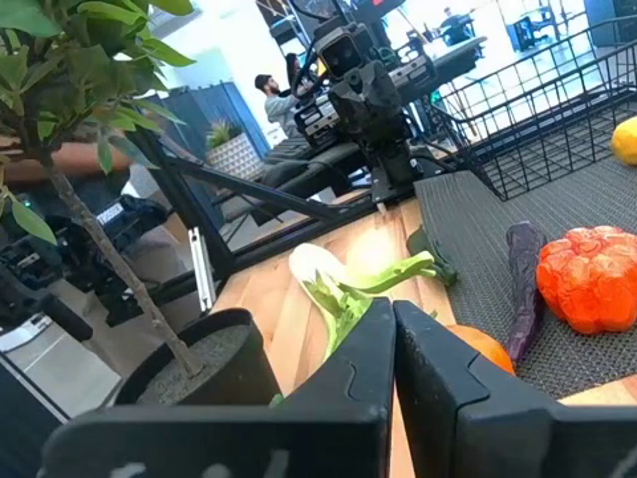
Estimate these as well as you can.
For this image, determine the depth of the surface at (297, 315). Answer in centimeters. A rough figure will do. 54
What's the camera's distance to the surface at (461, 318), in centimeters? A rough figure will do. 38
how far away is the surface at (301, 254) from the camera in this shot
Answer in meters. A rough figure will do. 0.60
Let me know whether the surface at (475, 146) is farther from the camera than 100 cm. no
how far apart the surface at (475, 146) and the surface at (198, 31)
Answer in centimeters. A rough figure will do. 465
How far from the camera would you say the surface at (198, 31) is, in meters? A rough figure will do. 4.62
